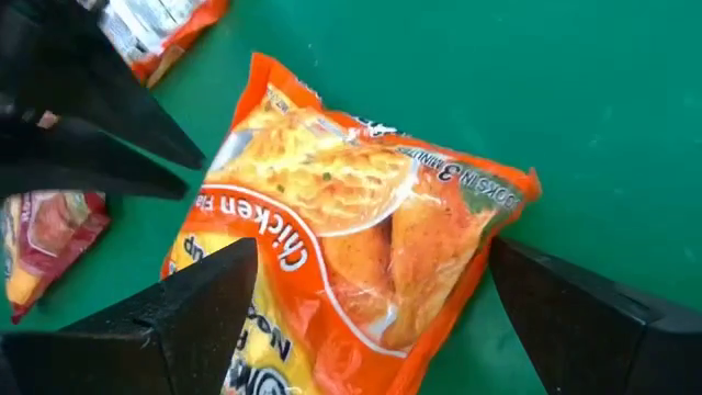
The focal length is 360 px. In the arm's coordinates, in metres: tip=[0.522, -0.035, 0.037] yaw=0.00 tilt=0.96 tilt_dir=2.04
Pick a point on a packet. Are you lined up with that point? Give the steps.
Packet: at (374, 210)
Spot straight below the gripper: (383, 258)
Offset right in the image ≈ 0.004 m
Offset up in the image ≈ 0.011 m
Image right, in the arm's axes = (cos(yaw), sin(yaw)) = (cos(0.00), sin(0.00)) = (1.000, 0.000)
Image up, in the arm's axes = (-sin(yaw), cos(yaw)) = (0.000, 1.000)
Move = offset right * image right + offset up * image up = 0.004 * (1.000, 0.000) + 0.011 * (0.000, 1.000) = (0.004, 0.011) m
Goal = tip + move = (0.522, -0.035) + (0.004, 0.011) = (0.526, -0.024) m
Length of the move = sqrt(0.004^2 + 0.011^2) = 0.012 m
Lined up (within 0.02 m)? 0.012 < 0.02, so yes
